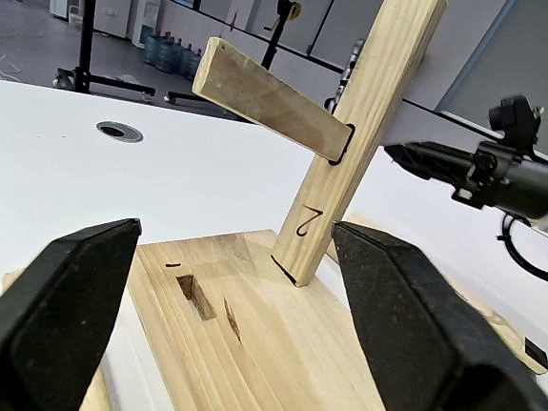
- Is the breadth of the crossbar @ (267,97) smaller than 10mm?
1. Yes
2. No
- 2.
